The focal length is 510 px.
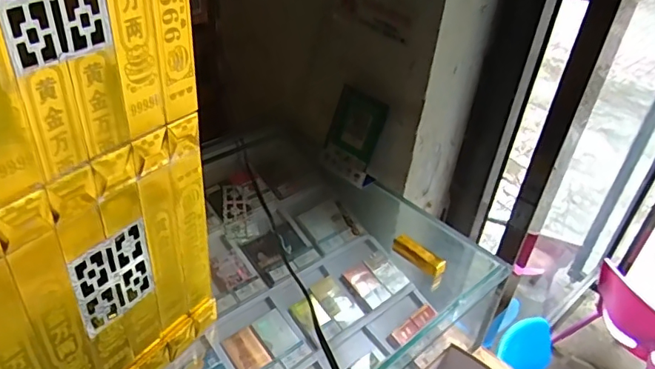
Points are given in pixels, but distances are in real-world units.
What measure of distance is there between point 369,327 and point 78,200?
595mm

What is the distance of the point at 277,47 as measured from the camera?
41.68 inches

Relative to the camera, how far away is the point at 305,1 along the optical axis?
0.959 m

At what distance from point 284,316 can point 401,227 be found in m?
0.290

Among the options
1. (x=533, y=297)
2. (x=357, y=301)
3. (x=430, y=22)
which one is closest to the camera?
(x=430, y=22)

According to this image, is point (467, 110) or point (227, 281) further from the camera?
point (467, 110)

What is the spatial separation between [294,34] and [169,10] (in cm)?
59.1

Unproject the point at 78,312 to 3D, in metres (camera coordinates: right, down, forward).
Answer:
(-0.235, 0.121, 0.485)

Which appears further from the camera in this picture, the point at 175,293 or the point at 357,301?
the point at 357,301

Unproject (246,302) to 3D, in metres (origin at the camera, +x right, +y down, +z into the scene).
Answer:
(-0.136, 0.198, 0.859)

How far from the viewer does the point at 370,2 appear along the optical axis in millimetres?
907

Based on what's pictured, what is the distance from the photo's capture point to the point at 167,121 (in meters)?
0.489

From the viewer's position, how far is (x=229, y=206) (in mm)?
887

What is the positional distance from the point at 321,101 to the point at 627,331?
115.9 centimetres

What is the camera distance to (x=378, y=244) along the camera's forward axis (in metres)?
1.024

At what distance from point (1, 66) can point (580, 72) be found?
2.376ft

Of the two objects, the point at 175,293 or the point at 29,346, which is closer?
the point at 29,346

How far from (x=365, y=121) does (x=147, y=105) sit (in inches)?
21.04

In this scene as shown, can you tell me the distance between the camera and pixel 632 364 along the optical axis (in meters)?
1.705

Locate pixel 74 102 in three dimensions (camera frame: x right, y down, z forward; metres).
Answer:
(-0.197, -0.064, 0.399)

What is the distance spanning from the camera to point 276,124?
114.1 cm

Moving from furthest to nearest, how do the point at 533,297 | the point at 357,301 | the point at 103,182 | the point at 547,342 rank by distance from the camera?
1. the point at 533,297
2. the point at 547,342
3. the point at 357,301
4. the point at 103,182

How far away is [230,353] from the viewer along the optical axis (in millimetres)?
807
